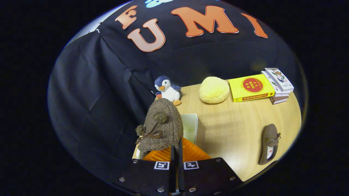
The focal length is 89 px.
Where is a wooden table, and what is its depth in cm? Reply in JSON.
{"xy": [234, 128], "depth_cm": 32.3}
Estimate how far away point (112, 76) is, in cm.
66.6
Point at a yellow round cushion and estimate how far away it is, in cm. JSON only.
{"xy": [214, 89], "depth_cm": 39.8}
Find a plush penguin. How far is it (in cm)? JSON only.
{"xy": [168, 89], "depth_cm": 51.6}
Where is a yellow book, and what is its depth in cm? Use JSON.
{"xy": [251, 87], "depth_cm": 36.0}
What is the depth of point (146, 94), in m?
0.963
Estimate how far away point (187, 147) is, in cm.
10.2
